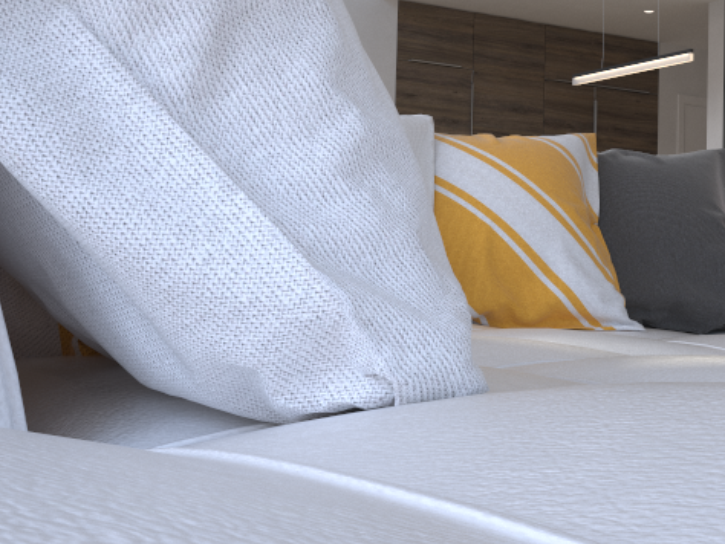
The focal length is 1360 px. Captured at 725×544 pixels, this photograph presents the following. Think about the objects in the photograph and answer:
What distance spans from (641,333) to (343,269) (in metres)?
1.92

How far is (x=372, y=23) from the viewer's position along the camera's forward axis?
8.85 metres

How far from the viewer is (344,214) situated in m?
0.59

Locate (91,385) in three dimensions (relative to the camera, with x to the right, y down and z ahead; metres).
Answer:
(-0.15, 0.06, 0.75)

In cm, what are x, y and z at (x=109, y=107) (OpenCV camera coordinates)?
(-10, -7, 56)

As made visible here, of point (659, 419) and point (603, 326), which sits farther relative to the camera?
point (603, 326)

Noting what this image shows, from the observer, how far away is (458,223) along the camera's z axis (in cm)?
244

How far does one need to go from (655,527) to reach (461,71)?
29.6 ft

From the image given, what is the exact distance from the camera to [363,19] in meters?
8.82

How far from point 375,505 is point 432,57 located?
29.2 feet

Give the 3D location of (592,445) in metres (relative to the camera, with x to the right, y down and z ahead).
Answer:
(0.06, 0.05, 0.37)

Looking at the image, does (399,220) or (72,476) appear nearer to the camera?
(72,476)

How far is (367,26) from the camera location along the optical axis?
883 cm

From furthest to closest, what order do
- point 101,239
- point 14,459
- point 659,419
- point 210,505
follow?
point 101,239
point 659,419
point 14,459
point 210,505

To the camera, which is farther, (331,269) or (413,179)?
(413,179)

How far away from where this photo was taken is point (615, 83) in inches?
385

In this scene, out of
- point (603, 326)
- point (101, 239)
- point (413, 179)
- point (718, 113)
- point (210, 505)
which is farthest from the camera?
point (718, 113)

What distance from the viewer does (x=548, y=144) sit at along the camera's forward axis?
8.61 ft

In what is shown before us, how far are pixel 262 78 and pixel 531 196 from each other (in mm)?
1924

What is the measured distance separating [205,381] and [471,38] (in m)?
8.81

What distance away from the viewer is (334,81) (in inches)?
24.3

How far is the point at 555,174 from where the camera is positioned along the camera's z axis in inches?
100

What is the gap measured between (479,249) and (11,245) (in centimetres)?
178
